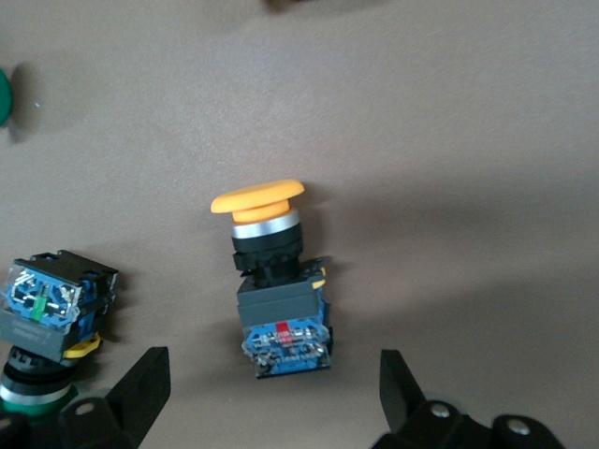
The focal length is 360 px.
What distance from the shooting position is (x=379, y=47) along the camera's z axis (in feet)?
0.502

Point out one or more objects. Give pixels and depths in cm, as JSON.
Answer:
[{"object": "green button", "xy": [47, 319], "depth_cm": 15.4}]

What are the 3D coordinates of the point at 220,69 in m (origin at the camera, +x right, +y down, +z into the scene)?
(-0.036, -0.070, 0.161)

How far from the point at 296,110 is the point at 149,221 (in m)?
0.088

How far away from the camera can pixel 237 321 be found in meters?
0.179

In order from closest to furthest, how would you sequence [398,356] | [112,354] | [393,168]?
1. [398,356]
2. [393,168]
3. [112,354]

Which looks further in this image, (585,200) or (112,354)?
(112,354)

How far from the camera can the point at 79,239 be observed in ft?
0.591

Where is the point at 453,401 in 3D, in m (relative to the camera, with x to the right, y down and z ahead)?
(0.073, 0.085, 0.174)

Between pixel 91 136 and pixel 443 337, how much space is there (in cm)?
19.2

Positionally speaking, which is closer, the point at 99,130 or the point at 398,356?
the point at 398,356

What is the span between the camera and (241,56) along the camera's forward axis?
159 millimetres

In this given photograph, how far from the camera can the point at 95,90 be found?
16.8cm

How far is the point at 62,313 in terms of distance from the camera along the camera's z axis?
6.03 inches

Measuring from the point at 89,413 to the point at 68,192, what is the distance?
0.115 m

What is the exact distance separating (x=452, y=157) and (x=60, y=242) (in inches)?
7.59

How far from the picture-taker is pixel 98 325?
176 mm

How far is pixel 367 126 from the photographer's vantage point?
0.159 metres
